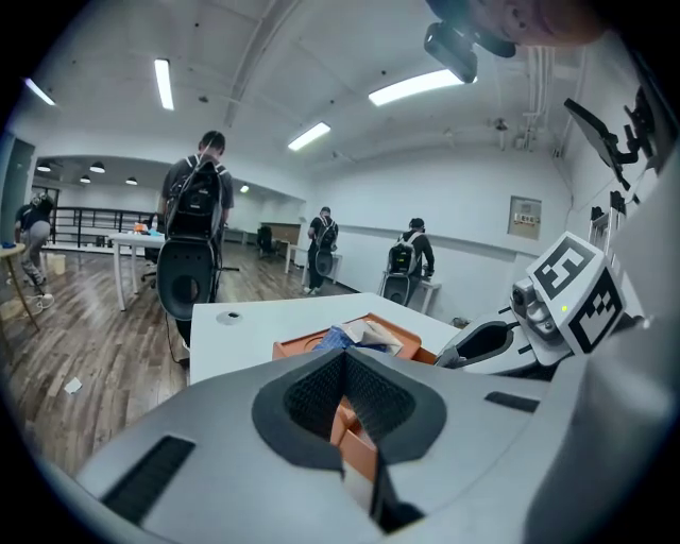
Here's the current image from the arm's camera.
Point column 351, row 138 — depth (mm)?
Around 2782 mm.

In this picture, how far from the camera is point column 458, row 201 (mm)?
Roughly 2037 mm.

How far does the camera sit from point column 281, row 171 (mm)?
3715 mm.

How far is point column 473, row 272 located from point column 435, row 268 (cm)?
Just about 58.6 cm.

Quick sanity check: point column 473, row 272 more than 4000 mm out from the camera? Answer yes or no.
no

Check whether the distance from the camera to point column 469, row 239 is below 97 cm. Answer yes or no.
no

